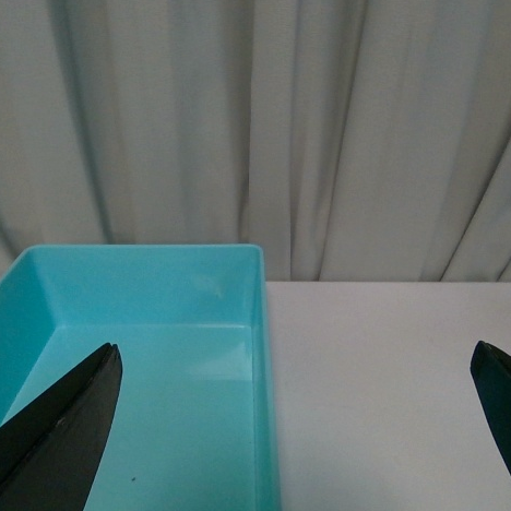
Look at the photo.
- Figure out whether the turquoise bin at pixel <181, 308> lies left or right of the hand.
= left
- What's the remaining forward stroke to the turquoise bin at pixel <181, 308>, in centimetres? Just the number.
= 30.6
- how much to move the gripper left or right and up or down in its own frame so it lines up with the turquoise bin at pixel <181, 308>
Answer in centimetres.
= 8.4 to the left, then 21.9 down
